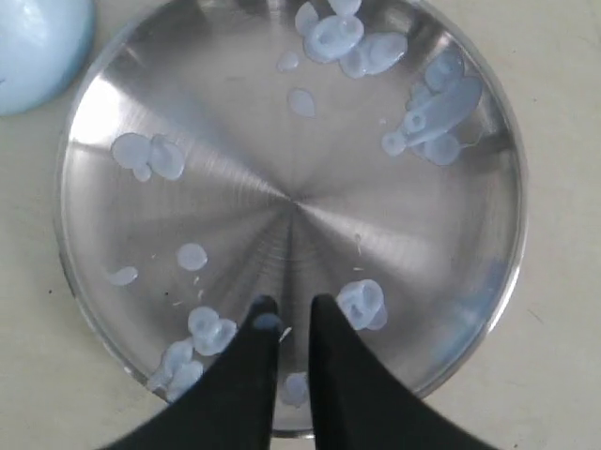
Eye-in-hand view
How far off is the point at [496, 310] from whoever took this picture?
Roughly 0.212 metres.
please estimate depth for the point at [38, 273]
Roughly 0.211 metres.
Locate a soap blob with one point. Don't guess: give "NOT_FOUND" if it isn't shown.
[362, 304]
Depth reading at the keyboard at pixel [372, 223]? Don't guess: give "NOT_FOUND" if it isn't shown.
NOT_FOUND
